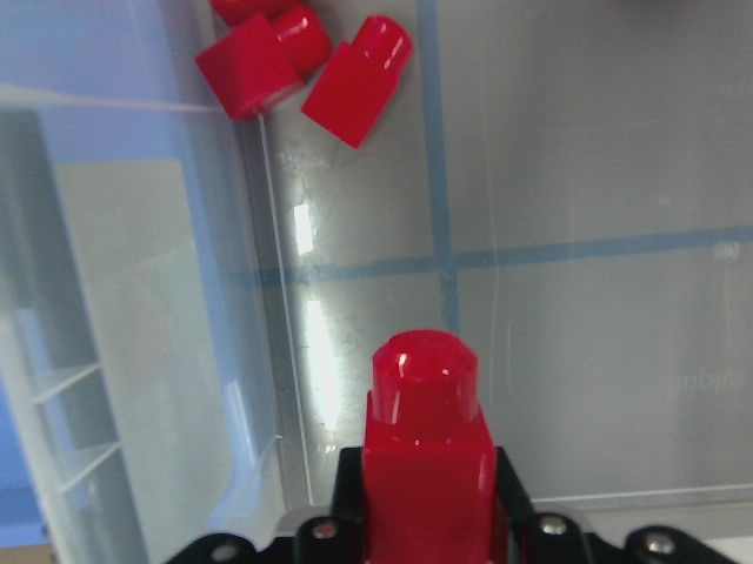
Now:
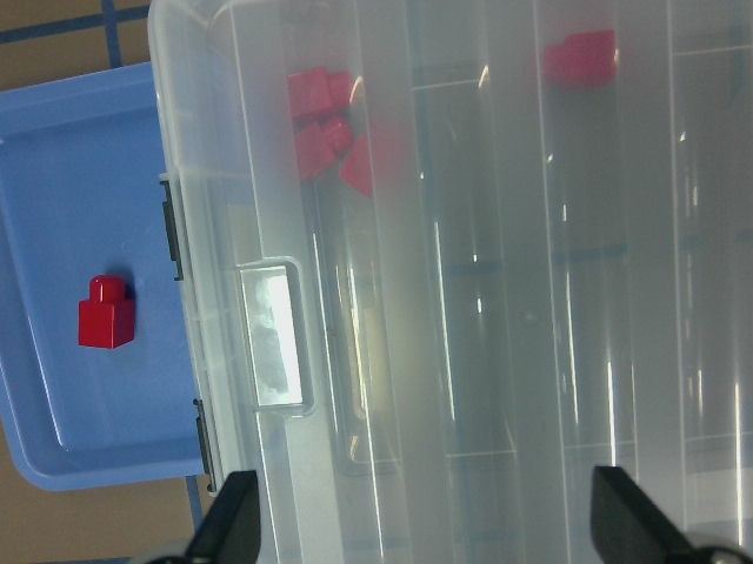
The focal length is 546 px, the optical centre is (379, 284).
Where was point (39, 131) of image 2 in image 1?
out of view
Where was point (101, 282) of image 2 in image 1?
out of view
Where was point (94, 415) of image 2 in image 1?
out of view
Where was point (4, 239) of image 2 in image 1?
out of view
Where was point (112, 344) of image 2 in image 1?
out of view
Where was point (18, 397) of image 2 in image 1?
out of view
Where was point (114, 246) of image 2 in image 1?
out of view
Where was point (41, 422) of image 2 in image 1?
out of view
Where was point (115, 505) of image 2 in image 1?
out of view
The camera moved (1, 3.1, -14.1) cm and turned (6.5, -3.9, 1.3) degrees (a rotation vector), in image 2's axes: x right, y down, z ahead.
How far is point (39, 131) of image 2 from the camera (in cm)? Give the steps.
Same point in image 1: out of view, so can't triangulate
Depth by eye ≈ 45.0 cm
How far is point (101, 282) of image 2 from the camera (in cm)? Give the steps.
Same point in image 1: out of view, so can't triangulate
Depth by eye ≈ 44.4 cm
